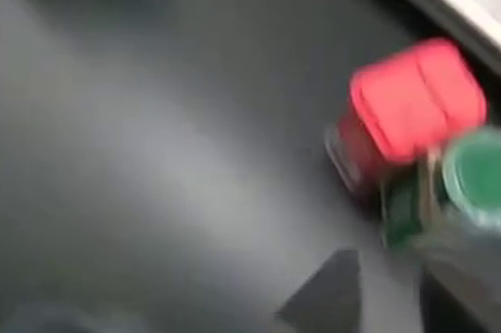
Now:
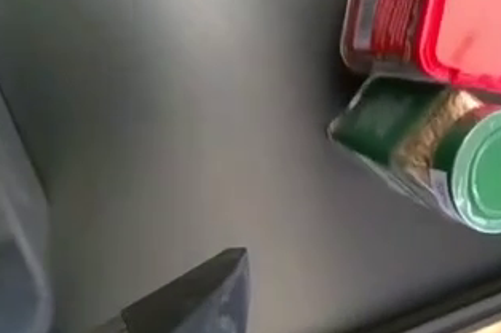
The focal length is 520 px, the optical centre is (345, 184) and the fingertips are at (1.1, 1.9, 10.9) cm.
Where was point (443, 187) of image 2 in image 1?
[460, 214]
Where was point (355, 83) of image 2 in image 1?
[376, 202]
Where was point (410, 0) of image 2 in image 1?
[358, 129]
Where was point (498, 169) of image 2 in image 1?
[481, 176]
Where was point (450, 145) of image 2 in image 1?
[440, 188]
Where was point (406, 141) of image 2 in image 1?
[422, 206]
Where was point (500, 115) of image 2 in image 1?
[459, 146]
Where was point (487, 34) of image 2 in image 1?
[413, 107]
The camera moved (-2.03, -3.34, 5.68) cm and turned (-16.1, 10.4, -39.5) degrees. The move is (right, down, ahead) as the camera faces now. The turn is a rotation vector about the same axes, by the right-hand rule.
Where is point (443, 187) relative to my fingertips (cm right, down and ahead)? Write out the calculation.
Same point in image 1: (460, 214)
Lens distortion: small
Without the rotation = (460, 214) rotated by (16.1, -10.4, 39.5) degrees = (375, 113)
Parallax in y = 113 - 187 = -74 px
Pixels from centre = 113 - 184 = -71 px
Depth = (focal length * move down - pixels from centre * move ahead) / parallax = (520 * (-3.34) - (-71) * 5.68) / (-74) = (-1736.8 - (-403.28)) / (-74) = -1333.52 / (-74) = 18.0 cm
Right of the camera = (x - centre x) * depth / focal length = (443 - 345) * 18.0 / 520 = 3.4 cm
Down from the camera = (y - centre y) * depth / focal length = (187 - 184) * 18.0 / 520 = 0.1 cm
Offset = (right, down, depth) - fingertips = (3.4, 0.1, 18.0) - (1.1, 1.9, 10.9) = (2.3, -1.8, 7.1) cm
If I closed now, would that point be between the fingertips? no
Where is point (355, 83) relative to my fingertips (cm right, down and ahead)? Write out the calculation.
Same point in image 1: (376, 202)
Lens distortion: small
Without the rotation = (376, 202) rotated by (16.1, -10.4, 39.5) degrees = (319, 48)
Parallax in x = 319 - 355 = -36 px
Pixels from centre = 319 - 345 = -26 px
Depth = (focal length * move right - pixels from centre * move ahead) / parallax = (520 * (-2.03) - (-26) * 5.68) / (-36) = (-1055.6 - (-147.68)) / (-36) = -907.92 / (-36) = 25.2 cm
Right of the camera = (x - centre x) * depth / focal length = (355 - 345) * 25.2 / 520 = 0.5 cm
Down from the camera = (y - centre y) * depth / focal length = (83 - 184) * 25.2 / 520 = -4.9 cm
Offset = (right, down, depth) - fingertips = (0.5, -4.9, 25.2) - (1.1, 1.9, 10.9) = (-0.6, -6.8, 14.3) cm
If I closed now, would that point be between the fingertips? no
